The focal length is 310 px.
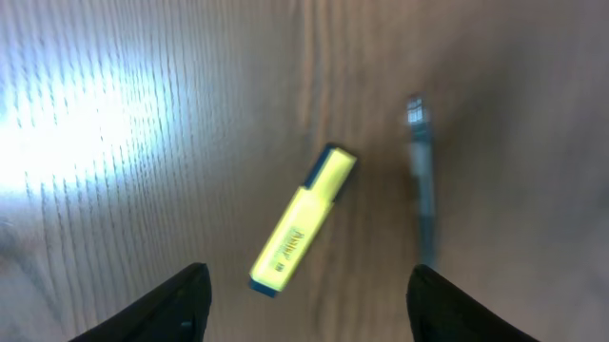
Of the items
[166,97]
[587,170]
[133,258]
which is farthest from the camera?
[587,170]

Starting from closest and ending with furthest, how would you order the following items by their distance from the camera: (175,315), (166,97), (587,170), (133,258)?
1. (175,315)
2. (166,97)
3. (133,258)
4. (587,170)

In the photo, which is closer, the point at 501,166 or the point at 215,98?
the point at 215,98

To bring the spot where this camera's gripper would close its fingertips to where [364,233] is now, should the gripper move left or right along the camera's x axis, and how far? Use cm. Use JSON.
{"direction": "right", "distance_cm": 4.4}

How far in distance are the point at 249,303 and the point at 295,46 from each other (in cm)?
18.7

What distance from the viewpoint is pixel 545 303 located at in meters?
0.265

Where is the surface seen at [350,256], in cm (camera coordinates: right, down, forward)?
(3.3, 6.5, 23.4)

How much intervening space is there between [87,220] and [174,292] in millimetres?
177

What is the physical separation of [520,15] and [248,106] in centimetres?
19.4

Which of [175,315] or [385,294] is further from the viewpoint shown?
[385,294]

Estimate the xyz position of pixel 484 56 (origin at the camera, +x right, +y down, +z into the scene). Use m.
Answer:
(0.122, -0.079, 0.211)

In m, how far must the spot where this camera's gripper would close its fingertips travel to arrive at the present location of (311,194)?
0.112

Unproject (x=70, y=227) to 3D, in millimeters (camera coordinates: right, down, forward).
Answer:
(-159, 38, 206)

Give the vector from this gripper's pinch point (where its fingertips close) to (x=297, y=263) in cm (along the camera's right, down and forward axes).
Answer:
(-0.6, 3.1, 12.3)

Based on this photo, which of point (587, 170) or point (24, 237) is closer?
point (24, 237)

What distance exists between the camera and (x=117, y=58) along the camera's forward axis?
18.6 centimetres

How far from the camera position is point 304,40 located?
0.641ft

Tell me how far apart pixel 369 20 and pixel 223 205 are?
0.513ft

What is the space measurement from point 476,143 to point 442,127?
30 mm

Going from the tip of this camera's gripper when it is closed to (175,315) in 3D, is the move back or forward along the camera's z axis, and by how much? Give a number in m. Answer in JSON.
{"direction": "back", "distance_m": 0.021}

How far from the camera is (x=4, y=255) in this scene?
205mm

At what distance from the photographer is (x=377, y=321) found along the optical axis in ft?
0.820

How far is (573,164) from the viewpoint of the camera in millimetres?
238

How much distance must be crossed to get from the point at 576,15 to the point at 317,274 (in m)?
0.258

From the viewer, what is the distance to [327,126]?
0.210 meters

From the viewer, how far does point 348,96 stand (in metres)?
0.206

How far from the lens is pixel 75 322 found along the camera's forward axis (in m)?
0.221
